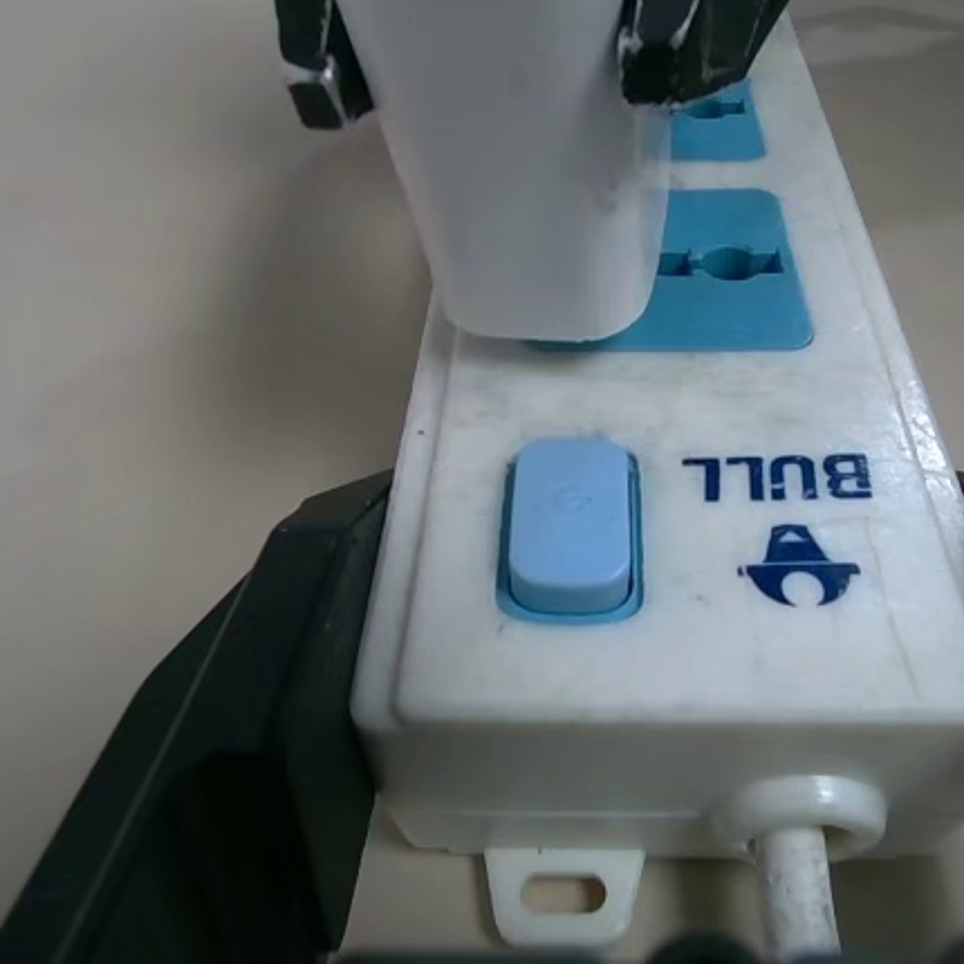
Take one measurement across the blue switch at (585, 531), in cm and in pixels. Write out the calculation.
True size ≈ 1.2 cm
Endpoints: (505, 531), (637, 531)
Size in the image = 637 − 505 = 132 px
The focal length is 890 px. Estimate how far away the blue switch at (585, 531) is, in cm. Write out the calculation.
Depth = focal length × true size ÷ size in the image = 890 × 1.2 ÷ 132 = 8.1 cm
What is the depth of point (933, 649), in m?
0.076
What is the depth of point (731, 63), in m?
0.069
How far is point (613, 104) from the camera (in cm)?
7.0
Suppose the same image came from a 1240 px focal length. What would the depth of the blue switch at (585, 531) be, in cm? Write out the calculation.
Depth = focal length × true size ÷ size in the image = 1240 × 1.2 ÷ 132 = 11.3 cm
